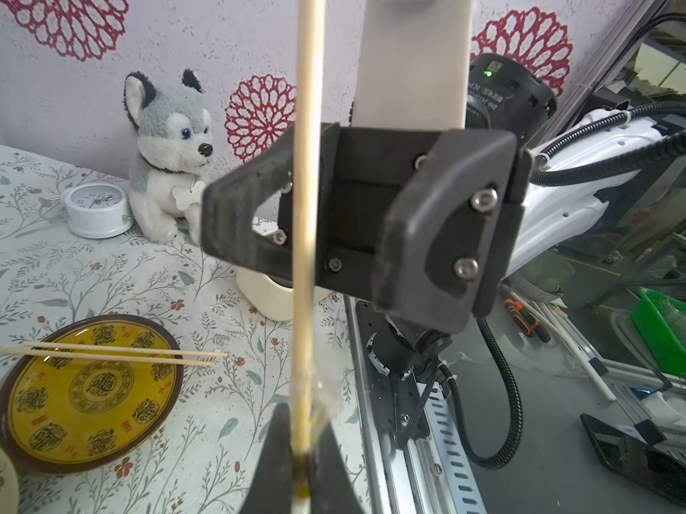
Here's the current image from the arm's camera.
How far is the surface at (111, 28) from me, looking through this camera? 420 millimeters
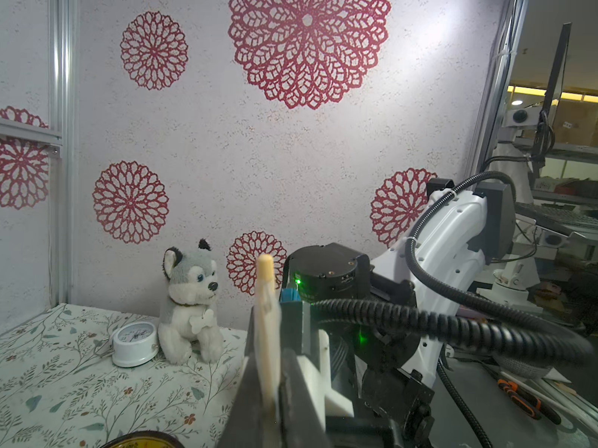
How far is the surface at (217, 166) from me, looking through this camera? 631 millimeters
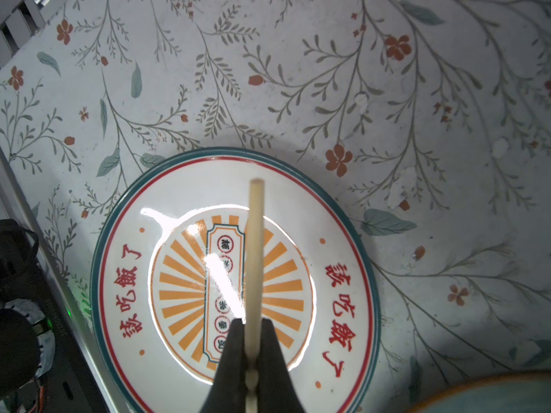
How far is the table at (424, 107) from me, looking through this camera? 158 millimeters
